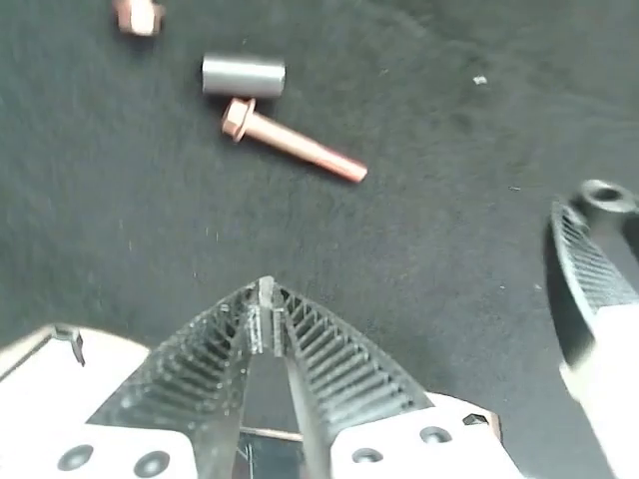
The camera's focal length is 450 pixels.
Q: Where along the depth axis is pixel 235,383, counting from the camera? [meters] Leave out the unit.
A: 0.098
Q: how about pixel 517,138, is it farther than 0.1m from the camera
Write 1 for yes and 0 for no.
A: 1
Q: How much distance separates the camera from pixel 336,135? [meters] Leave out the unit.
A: 0.225
